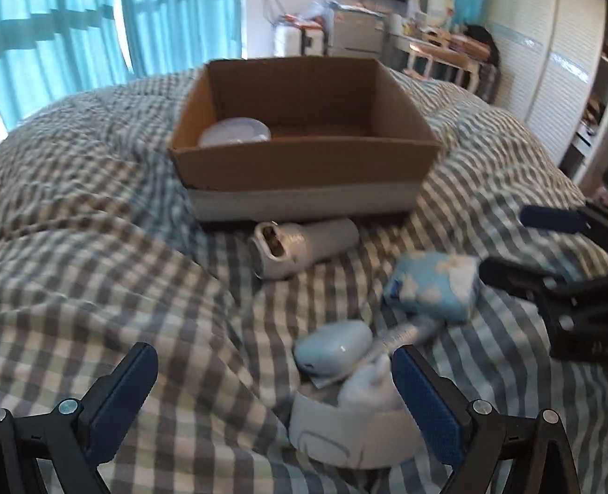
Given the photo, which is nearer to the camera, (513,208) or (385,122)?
(513,208)

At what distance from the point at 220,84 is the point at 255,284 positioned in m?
0.253

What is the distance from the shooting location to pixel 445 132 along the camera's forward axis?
1.272 ft

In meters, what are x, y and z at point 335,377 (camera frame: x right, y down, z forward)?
(0.021, 0.083, 0.170)

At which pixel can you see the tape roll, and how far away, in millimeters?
[345, 434], 116 millimeters

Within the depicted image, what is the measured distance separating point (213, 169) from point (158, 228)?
10.0 cm

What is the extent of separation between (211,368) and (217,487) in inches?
2.45

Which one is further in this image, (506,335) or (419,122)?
(419,122)

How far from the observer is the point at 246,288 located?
0.749 ft

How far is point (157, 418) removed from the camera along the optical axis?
102 millimetres

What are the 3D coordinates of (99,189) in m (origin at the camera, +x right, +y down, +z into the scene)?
(-0.197, -0.061, 0.225)

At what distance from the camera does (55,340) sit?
0.101 m

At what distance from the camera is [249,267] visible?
241 mm

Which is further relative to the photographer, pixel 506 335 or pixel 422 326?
pixel 422 326

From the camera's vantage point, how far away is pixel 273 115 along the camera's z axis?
1.184 feet

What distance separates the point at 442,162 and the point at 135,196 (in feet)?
1.260

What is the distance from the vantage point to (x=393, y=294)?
0.217 meters

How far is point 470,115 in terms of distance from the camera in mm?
441
